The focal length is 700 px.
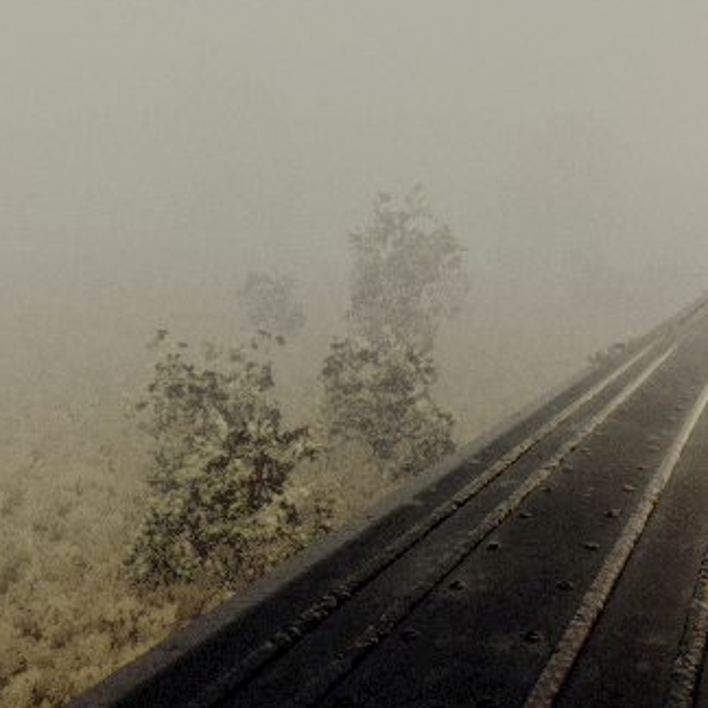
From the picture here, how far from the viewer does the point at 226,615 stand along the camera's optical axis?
2313 millimetres

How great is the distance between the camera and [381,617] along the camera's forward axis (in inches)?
82.6

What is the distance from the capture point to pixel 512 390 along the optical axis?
24.6 meters

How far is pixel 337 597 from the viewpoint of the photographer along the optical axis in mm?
2274

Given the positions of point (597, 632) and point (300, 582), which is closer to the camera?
point (597, 632)

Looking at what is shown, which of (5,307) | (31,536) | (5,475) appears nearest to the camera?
(31,536)

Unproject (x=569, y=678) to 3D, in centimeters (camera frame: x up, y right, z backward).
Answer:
(-83, 55, -173)

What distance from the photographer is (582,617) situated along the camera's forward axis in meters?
1.97

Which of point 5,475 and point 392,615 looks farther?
point 5,475

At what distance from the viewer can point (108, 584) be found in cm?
1160

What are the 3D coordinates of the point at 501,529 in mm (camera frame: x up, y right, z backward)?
(-703, 594, -2734)

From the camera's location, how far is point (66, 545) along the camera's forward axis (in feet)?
40.9

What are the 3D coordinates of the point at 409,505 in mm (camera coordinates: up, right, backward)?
(-685, 259, -3123)

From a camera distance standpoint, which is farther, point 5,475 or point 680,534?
point 5,475

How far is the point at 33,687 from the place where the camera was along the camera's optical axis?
9773mm

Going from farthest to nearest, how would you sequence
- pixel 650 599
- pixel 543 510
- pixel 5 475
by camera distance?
pixel 5 475 → pixel 543 510 → pixel 650 599

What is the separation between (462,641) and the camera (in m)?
1.96

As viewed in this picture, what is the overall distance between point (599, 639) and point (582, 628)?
0.19ft
